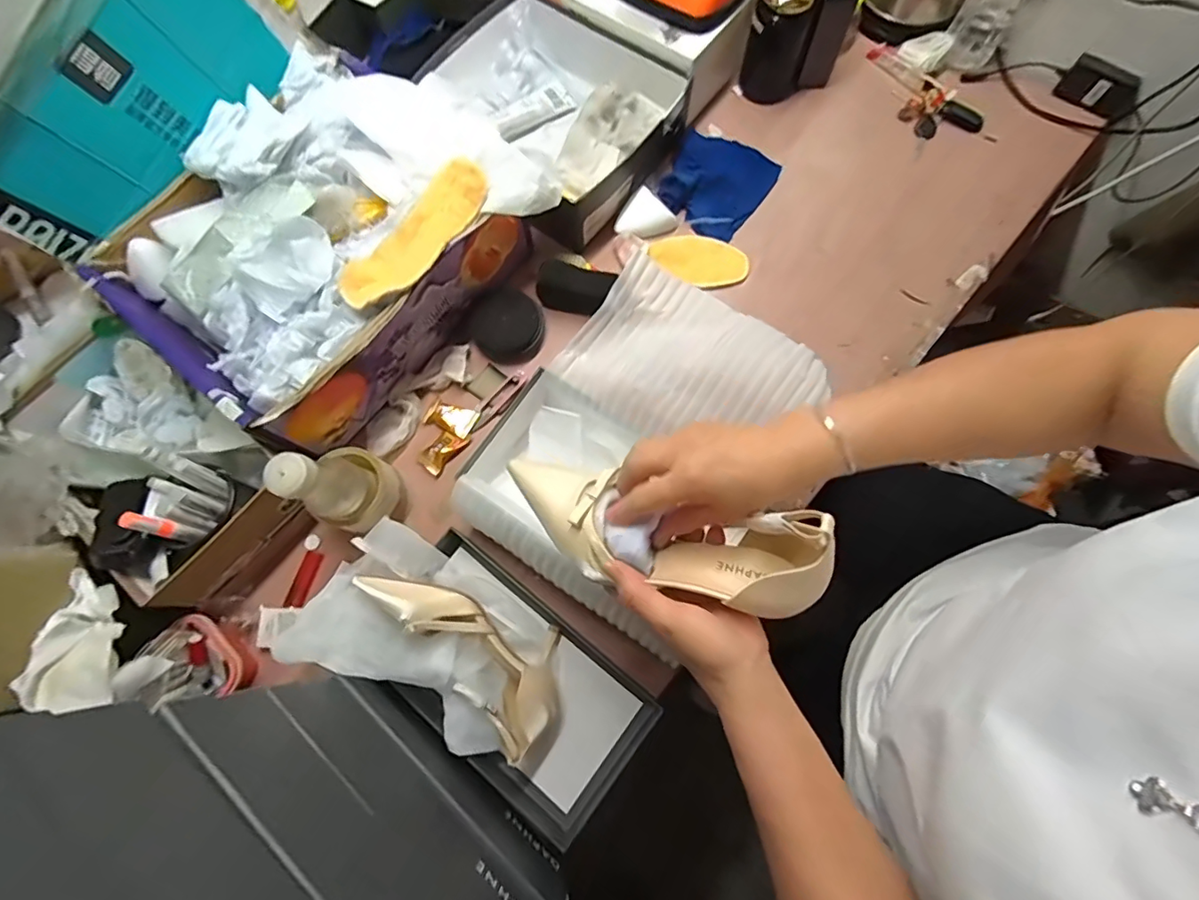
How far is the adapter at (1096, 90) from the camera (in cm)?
74.8
